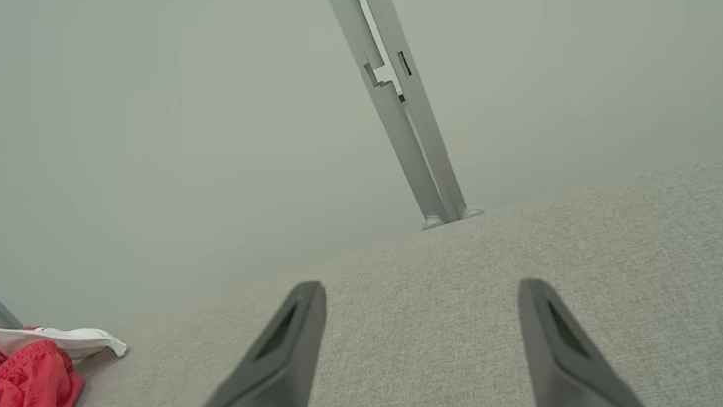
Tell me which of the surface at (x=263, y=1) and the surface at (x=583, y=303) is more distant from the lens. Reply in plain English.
That's the surface at (x=263, y=1).

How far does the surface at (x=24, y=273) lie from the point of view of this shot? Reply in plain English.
42.8 inches from the camera.

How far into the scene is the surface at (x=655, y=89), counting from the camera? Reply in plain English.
That's 25.7 inches.

